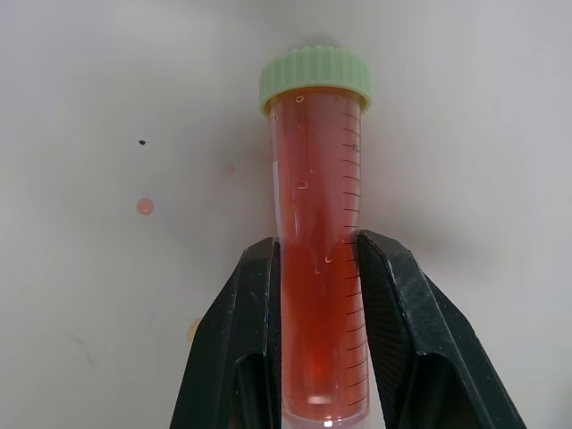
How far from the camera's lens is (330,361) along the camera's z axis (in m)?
0.10

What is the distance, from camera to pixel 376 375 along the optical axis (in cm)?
8.2

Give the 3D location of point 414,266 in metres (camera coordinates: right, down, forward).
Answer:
(0.027, 0.010, 0.074)

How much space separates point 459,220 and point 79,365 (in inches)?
5.45

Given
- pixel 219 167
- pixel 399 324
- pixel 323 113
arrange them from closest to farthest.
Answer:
1. pixel 399 324
2. pixel 323 113
3. pixel 219 167

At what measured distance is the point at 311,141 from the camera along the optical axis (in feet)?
0.31

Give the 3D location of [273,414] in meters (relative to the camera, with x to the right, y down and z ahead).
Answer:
(-0.002, 0.036, 0.066)

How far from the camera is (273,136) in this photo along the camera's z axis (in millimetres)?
101

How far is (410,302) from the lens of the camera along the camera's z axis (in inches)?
2.59

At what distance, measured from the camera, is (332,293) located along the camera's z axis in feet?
0.31

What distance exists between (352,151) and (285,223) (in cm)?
2.7

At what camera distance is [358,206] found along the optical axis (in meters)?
0.10

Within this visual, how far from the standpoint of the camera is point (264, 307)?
0.220 ft

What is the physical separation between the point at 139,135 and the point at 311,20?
0.07 meters

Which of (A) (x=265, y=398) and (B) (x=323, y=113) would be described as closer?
(A) (x=265, y=398)

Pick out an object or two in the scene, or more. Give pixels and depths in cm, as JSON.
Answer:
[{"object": "green cap", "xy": [316, 73], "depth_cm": 9.4}]

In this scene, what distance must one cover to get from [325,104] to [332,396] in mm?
80

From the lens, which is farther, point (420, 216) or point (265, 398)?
point (420, 216)
